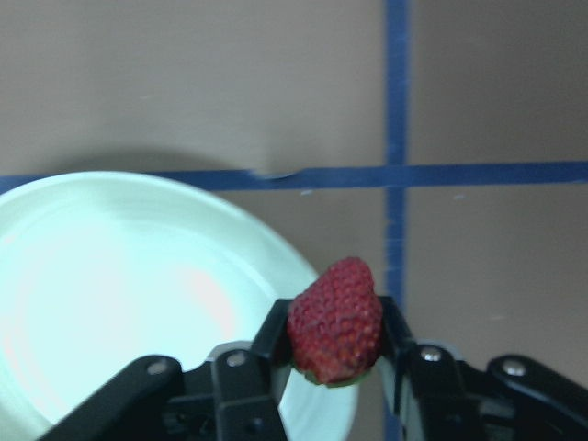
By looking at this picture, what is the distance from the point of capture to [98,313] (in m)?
0.213

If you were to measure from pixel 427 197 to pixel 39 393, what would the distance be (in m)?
0.226

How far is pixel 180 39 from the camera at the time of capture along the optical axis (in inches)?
6.96

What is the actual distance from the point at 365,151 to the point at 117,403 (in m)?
0.137

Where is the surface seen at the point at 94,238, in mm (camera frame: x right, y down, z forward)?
(-96, 9, 199)

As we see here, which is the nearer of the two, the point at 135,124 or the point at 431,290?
the point at 135,124

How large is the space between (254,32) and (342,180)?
0.072 m

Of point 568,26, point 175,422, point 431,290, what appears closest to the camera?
point 175,422

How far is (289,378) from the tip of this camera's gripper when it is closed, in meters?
0.072

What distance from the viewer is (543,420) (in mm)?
91

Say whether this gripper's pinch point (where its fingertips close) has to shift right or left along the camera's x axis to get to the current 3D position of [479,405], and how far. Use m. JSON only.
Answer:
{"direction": "right", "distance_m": 0.028}

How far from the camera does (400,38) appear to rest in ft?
0.571

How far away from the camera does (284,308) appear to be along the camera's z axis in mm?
144

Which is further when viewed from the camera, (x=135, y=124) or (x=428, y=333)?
(x=428, y=333)

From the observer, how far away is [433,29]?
0.173 meters

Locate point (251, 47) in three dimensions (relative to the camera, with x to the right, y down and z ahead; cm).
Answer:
(-2.1, -7.1, 17.7)

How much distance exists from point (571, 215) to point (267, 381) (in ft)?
0.539

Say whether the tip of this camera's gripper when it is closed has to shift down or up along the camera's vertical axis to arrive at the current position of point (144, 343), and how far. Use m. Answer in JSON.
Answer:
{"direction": "down", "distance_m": 0.024}

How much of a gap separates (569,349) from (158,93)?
0.765 ft

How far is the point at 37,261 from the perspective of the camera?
203 millimetres

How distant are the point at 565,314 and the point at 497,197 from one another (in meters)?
0.072

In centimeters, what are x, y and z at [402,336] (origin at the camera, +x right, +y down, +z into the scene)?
(2.9, 3.4, 12.4)

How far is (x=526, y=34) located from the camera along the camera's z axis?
0.172m

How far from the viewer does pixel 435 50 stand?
17.5 cm

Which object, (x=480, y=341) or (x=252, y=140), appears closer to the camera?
(x=252, y=140)

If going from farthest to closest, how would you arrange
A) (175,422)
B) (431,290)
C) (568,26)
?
(431,290) > (568,26) > (175,422)

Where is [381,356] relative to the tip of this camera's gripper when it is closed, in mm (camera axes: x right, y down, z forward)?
(14, 6, -20)
